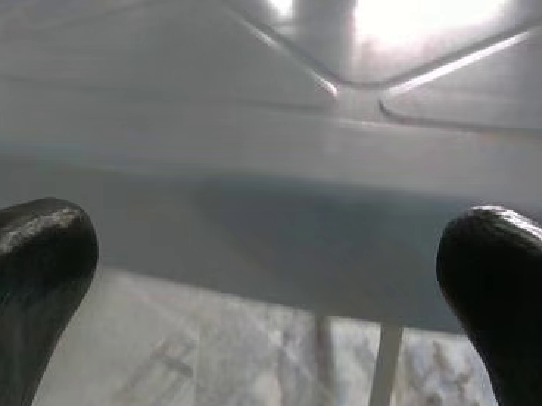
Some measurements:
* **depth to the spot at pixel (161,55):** 19.5 centimeters
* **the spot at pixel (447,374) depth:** 95.8 centimeters
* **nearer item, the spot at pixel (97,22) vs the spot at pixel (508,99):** the spot at pixel (508,99)
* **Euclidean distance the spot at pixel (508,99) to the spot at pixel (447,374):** 86.8 centimeters
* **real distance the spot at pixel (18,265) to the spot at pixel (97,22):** 16.7 centimeters
